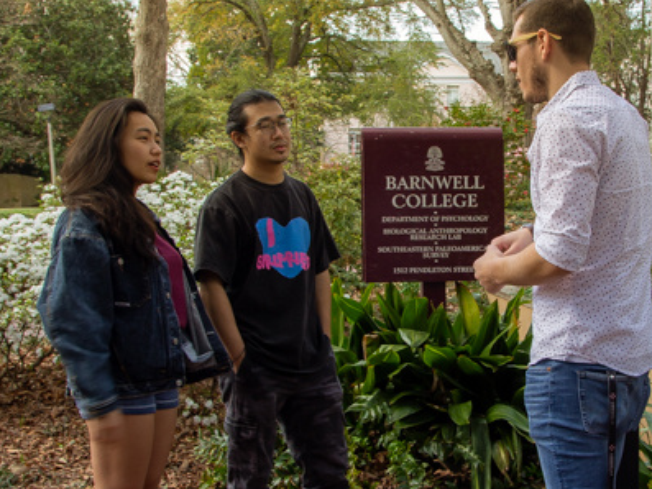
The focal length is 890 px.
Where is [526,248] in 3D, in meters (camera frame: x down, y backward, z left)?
(0.01, -2.12, -0.48)

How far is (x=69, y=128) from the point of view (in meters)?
33.5

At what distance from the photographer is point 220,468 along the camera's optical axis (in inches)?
172

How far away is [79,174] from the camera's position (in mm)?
2885

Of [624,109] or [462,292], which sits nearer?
[624,109]

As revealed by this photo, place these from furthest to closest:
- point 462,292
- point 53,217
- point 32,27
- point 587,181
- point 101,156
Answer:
point 32,27 → point 53,217 → point 462,292 → point 101,156 → point 587,181

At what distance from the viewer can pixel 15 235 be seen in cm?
562

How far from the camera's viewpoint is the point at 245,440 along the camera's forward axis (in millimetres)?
3271

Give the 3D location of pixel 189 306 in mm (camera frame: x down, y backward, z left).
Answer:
(207, -3006, 458)

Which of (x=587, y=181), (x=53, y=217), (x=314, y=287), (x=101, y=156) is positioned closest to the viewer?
(x=587, y=181)

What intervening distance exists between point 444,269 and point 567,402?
2829 millimetres

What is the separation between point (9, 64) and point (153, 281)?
2974 cm

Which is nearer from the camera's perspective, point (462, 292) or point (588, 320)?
point (588, 320)

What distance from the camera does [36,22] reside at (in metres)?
32.0

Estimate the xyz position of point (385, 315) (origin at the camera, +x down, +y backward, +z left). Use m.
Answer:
(0.36, -4.50, -0.30)

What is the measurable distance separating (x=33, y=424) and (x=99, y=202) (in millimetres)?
3207

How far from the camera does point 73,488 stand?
184 inches

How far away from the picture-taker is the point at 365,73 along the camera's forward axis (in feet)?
120

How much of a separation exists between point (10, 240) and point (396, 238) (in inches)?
98.9

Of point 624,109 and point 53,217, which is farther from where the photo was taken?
point 53,217

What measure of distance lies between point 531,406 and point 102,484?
136 cm

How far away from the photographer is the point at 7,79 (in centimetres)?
3194

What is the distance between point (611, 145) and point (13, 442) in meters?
4.29
